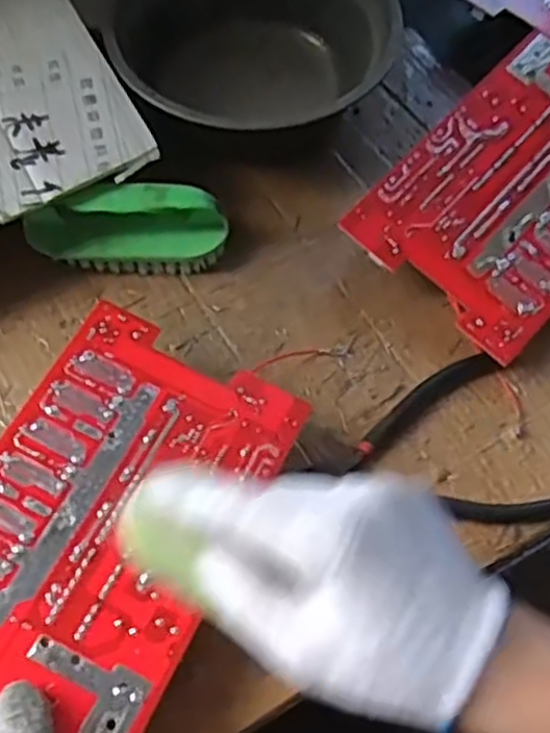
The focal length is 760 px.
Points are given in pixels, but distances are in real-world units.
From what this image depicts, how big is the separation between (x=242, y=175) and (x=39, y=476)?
259mm

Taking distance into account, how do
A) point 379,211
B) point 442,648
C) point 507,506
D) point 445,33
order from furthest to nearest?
point 445,33, point 379,211, point 507,506, point 442,648

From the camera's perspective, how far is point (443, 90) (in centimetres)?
57.2

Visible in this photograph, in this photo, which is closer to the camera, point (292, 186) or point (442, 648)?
point (442, 648)

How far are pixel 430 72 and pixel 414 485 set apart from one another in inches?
15.31

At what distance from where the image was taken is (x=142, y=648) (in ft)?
1.092

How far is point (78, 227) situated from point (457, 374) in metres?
0.246

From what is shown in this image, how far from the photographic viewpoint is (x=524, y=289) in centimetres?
45.7

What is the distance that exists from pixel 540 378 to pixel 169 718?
0.938 ft

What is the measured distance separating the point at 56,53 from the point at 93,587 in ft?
1.072

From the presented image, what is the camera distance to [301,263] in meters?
0.493

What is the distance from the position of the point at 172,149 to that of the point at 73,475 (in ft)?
0.831

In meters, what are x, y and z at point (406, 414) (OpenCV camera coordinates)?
(0.076, 0.028, 0.443)

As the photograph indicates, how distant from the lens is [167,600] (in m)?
0.344

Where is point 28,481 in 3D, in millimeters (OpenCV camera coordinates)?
(-118, 55, 361)

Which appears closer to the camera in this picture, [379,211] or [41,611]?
[41,611]

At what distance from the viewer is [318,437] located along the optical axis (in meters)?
0.434

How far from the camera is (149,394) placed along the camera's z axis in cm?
39.3

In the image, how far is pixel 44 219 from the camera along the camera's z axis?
1.543ft

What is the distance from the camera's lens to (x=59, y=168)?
451 mm

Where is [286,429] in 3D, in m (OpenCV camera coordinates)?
(0.006, 0.033, 0.396)

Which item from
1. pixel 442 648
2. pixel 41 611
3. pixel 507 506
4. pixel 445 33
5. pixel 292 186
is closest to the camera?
pixel 442 648

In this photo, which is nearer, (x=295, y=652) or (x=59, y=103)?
(x=295, y=652)
